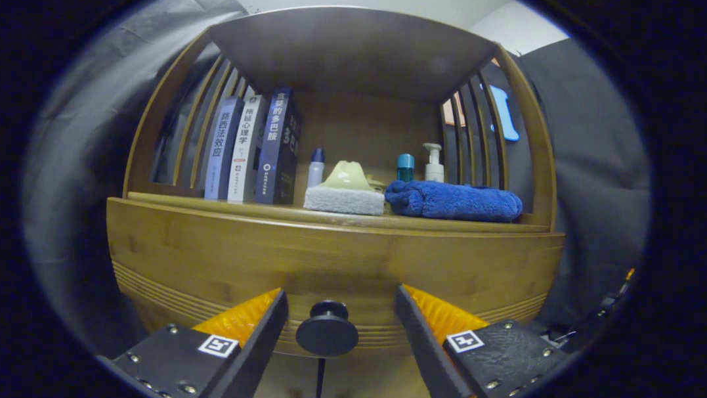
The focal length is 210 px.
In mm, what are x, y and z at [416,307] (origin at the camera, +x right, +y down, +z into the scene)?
(40, 75, 112)

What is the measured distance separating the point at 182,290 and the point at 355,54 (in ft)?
1.842

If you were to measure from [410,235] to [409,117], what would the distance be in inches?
20.82

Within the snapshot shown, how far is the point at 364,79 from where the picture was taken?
1.593 ft

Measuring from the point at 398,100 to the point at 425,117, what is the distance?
10.1 centimetres

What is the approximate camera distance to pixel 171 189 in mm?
255

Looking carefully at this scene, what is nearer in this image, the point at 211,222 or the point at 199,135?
the point at 211,222

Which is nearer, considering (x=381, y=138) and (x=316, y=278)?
(x=316, y=278)

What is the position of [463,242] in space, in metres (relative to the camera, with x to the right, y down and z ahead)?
(0.095, 0.042, 0.165)

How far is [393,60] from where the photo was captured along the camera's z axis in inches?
15.37

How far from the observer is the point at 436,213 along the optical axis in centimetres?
23.8

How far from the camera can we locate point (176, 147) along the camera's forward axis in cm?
50.8

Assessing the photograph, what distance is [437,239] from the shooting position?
0.163m

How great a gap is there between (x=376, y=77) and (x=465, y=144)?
0.296 metres

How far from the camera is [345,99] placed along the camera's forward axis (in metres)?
0.567

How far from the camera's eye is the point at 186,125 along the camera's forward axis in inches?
10.62

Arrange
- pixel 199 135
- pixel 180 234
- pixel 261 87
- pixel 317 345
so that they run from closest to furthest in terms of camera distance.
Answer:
pixel 317 345
pixel 180 234
pixel 199 135
pixel 261 87

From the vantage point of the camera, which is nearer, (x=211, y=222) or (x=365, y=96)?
(x=211, y=222)

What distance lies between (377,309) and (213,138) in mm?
440

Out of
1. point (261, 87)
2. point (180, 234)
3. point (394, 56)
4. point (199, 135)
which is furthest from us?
point (261, 87)

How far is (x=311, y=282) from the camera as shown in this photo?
15.3cm

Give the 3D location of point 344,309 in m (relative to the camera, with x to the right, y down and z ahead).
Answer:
(-0.006, 0.098, 0.148)

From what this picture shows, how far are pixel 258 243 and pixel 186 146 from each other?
0.943 feet
